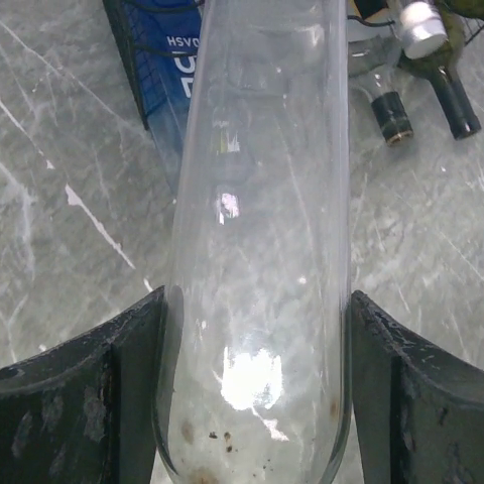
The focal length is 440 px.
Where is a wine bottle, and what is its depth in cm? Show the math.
Pixel: (368, 66)
Opposite edges: (368, 39), (388, 145)
Apparent size = sqrt((388 - 368)**2 + (145 - 39)**2) = 108 px
Real size ~ 10.9 cm
Distance from the camera = focal length * real size / apparent size = 440 * 10.9 / 108 = 44.4 cm
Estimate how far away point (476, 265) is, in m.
0.50
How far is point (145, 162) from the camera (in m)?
0.42
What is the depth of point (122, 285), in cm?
39.6
